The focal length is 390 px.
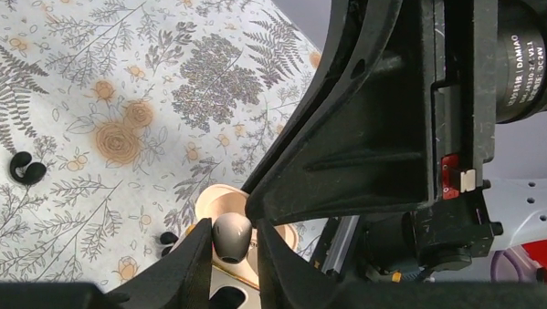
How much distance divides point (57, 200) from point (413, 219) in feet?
1.168

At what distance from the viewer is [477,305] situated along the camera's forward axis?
0.111ft

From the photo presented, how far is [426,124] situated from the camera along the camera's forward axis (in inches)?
6.41

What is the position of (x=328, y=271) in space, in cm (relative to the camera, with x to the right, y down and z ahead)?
(6.2, 13.4, 44.8)

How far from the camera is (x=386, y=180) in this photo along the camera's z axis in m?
0.177

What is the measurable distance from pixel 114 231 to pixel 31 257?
0.214 ft

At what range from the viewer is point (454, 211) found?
0.401m

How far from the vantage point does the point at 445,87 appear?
0.163 m

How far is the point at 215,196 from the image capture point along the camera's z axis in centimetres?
16.9

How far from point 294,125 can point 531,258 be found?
0.800 m

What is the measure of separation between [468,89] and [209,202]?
0.373 ft

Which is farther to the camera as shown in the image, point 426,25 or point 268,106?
point 268,106

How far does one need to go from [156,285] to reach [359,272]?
0.423 meters

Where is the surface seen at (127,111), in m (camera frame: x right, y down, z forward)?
(-0.143, -0.042, 0.375)

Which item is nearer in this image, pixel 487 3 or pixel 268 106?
pixel 487 3

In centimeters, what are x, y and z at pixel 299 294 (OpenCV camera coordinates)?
(0.5, 2.7, 7.5)

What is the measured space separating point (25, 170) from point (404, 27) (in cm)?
28.7

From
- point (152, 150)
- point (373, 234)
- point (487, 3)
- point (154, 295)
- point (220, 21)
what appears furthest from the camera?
point (220, 21)

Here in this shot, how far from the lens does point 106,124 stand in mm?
355

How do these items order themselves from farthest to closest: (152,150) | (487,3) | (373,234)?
(373,234) → (152,150) → (487,3)

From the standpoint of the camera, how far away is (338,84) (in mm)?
169

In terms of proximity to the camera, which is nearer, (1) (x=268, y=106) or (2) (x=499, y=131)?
(1) (x=268, y=106)

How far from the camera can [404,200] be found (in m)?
0.173
